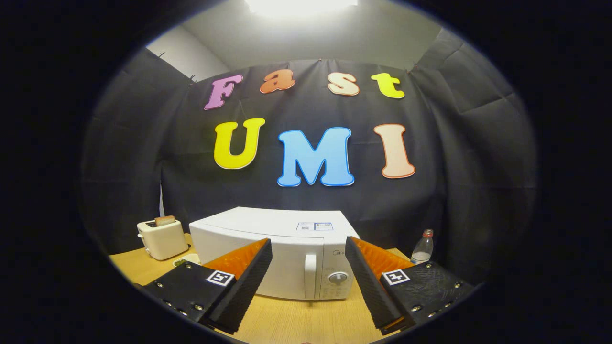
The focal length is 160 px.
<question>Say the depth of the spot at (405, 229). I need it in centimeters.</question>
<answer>58</answer>
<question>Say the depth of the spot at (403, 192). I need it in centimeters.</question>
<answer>59</answer>
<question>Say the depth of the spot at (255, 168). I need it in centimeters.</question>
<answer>74</answer>
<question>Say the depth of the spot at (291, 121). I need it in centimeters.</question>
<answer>75</answer>
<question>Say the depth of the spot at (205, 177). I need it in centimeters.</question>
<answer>72</answer>
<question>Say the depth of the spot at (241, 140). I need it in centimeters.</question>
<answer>75</answer>
